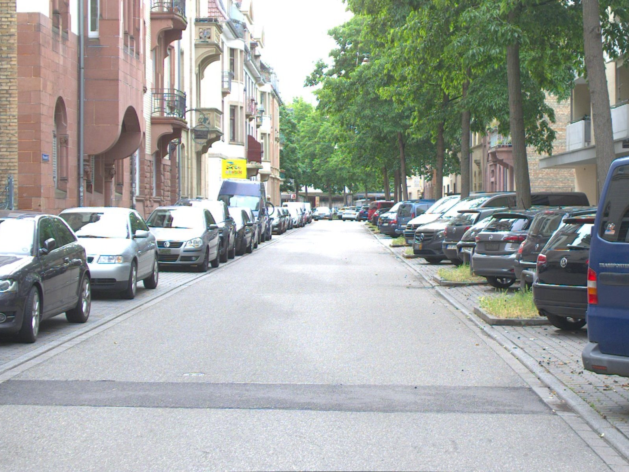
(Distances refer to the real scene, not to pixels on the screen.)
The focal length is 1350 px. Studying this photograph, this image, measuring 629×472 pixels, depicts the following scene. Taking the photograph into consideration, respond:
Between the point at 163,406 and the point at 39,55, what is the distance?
20.2 metres

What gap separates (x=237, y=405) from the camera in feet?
33.7

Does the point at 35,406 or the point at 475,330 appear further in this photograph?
the point at 475,330

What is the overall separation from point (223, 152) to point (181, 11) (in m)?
26.3

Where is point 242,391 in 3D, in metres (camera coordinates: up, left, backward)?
(-1.26, 0.58, -10.98)

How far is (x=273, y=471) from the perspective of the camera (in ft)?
25.8

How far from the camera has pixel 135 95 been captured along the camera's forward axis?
111 ft

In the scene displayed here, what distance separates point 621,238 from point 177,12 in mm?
37098

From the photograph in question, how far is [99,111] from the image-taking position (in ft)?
109

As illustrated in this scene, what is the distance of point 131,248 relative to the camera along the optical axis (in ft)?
69.0

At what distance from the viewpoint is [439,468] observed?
8.01 m

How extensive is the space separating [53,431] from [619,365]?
157 inches

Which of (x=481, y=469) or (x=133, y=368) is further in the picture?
(x=133, y=368)

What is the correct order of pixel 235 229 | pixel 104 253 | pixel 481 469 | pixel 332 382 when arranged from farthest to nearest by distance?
pixel 235 229 > pixel 104 253 > pixel 332 382 > pixel 481 469

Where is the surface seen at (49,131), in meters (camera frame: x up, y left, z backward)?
(2.25, 5.72, -29.20)

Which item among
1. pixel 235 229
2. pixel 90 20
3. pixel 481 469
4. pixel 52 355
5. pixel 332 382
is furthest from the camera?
pixel 235 229

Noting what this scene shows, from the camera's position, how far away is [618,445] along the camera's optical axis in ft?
29.2

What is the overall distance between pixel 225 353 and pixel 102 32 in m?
21.1

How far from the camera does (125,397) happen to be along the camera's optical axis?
34.5 ft

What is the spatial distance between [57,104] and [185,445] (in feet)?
71.9

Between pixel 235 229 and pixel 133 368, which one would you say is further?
pixel 235 229

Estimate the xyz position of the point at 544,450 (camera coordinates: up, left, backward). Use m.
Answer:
(-1.38, -1.49, -8.71)

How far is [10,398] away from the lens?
34.1 feet
